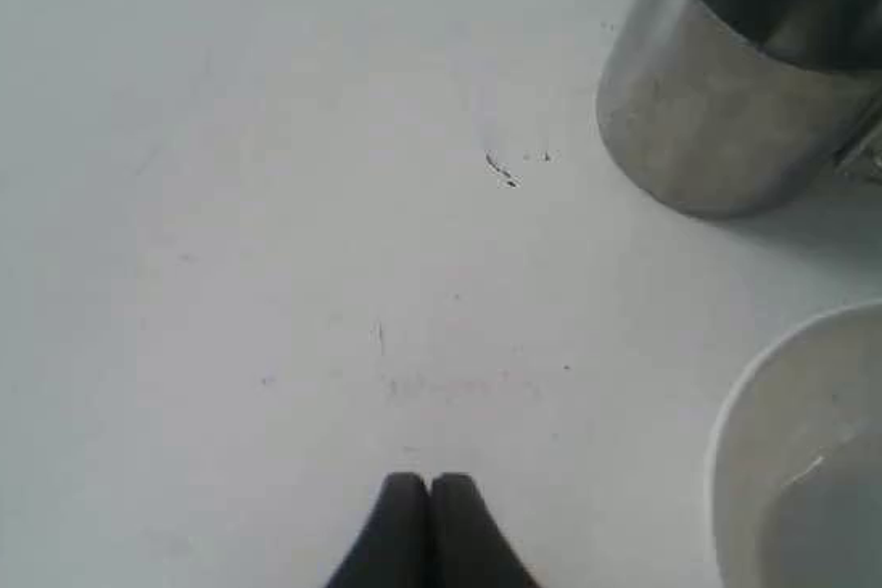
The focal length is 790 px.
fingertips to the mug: right 7.8 cm / up 5.8 cm / forward 10.5 cm
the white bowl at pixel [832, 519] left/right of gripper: right
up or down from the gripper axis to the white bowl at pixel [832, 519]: down
